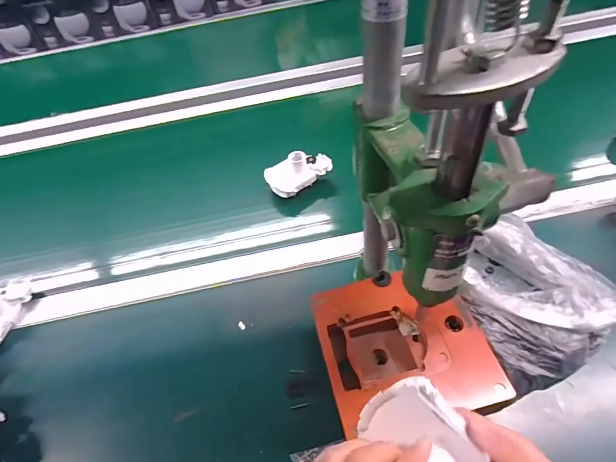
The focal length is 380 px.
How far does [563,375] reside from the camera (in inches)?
14.93

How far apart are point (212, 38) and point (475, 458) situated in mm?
1198

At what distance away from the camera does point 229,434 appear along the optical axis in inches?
15.87

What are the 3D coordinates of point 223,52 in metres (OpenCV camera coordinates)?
(-0.259, -0.545, 1.152)

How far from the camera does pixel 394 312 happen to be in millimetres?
395

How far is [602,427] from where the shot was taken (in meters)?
0.356

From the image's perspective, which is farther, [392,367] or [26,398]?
[26,398]

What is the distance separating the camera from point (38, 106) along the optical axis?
1.139 metres

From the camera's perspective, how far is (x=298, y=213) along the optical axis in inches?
24.39

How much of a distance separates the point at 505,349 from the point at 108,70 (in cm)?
121.8

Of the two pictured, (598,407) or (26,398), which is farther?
(26,398)

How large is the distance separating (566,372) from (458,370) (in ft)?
0.407

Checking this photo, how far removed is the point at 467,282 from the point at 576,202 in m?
0.252

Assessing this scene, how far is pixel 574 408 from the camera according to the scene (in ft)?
1.218

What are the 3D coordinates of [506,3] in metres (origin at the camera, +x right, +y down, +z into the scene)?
(0.075, -0.086, 0.143)

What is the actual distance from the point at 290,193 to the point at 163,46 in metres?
0.767

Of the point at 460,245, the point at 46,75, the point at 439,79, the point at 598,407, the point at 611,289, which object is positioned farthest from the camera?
the point at 46,75

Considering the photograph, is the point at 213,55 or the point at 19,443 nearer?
the point at 19,443

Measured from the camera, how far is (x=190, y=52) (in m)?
1.108

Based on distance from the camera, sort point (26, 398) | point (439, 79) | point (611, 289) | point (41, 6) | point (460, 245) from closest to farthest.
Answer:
point (439, 79)
point (460, 245)
point (611, 289)
point (26, 398)
point (41, 6)

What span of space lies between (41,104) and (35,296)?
868 millimetres

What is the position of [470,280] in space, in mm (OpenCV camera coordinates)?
(182, 55, 423)

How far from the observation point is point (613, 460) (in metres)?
0.343
